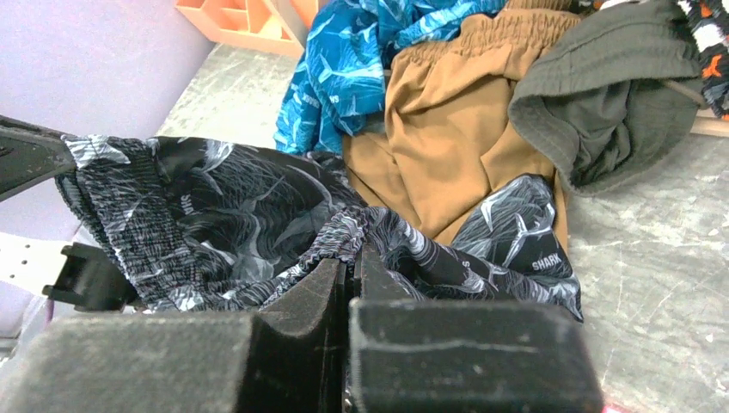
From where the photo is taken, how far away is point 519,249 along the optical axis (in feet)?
1.092

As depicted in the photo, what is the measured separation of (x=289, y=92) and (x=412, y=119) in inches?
7.64

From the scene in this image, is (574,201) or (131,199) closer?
(131,199)

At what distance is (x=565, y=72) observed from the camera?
322 mm

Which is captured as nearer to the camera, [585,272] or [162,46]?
[585,272]

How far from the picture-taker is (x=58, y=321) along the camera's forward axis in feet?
0.109

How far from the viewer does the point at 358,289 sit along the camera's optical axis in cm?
9.5

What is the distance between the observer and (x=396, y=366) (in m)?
0.031

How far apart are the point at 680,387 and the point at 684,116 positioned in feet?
0.755

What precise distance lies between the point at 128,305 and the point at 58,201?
36.5cm

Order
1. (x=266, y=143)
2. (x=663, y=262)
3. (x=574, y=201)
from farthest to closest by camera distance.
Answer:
(x=266, y=143) → (x=574, y=201) → (x=663, y=262)

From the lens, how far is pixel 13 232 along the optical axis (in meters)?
0.622

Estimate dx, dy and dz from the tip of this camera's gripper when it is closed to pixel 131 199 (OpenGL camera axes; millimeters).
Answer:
(-153, 22, -95)

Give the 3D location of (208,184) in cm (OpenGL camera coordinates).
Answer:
(-12.1, 1.5, -27.6)

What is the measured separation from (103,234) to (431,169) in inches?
12.52

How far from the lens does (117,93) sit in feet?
2.176

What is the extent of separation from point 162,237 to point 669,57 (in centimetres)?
40.0

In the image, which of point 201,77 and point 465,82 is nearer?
point 465,82

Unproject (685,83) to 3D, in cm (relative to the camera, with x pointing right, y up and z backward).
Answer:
(25.3, 9.8, -29.7)

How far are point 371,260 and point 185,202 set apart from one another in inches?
7.93

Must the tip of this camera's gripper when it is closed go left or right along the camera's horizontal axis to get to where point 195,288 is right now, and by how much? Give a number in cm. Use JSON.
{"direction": "left", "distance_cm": 10.5}

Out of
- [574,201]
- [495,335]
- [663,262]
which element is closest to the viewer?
[495,335]

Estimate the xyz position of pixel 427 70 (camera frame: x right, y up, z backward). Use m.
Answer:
(0.068, 0.161, -0.447)

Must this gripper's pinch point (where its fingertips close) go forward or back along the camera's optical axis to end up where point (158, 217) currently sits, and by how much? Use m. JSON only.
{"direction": "forward", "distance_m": 0.101}

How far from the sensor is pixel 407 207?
1.451 ft

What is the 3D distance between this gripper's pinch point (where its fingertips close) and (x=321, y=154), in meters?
0.347

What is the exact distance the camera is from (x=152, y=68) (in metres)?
0.696
